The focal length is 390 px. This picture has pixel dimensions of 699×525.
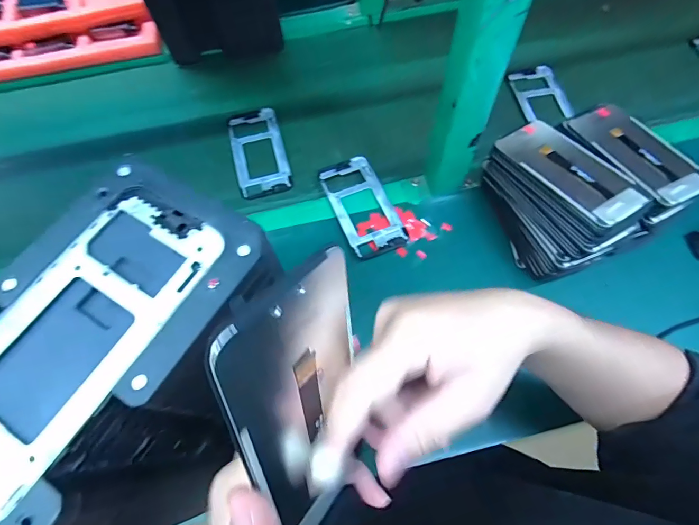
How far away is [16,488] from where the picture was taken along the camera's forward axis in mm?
163

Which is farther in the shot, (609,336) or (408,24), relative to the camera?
(408,24)

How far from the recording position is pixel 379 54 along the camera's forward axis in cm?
67.0

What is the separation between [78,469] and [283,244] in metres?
0.326

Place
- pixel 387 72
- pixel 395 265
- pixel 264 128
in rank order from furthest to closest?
pixel 387 72 → pixel 264 128 → pixel 395 265

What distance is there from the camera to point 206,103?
701 millimetres

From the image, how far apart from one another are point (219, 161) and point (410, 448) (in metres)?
0.512

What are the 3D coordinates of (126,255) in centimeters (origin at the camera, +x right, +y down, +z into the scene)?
(-12.1, -0.4, 21.1)

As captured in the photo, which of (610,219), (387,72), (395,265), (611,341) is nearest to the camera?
(611,341)

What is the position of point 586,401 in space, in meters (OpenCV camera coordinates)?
(0.195, 0.114, 0.319)

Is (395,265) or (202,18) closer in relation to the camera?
(395,265)

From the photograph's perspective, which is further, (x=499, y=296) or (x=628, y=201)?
(x=628, y=201)

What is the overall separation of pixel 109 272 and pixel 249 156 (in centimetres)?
41.6

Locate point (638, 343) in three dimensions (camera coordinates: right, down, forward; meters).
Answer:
(0.223, 0.062, 0.299)

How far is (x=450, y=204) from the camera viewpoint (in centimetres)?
52.1

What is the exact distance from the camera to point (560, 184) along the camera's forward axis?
40.7 centimetres

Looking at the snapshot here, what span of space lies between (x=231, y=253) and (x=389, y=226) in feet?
1.083

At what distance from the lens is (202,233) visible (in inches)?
8.33

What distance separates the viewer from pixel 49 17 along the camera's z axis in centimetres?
64.2

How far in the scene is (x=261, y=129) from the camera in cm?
60.5

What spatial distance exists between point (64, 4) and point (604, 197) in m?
0.869

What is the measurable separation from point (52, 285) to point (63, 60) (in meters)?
0.670

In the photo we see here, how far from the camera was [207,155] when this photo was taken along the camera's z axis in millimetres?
587
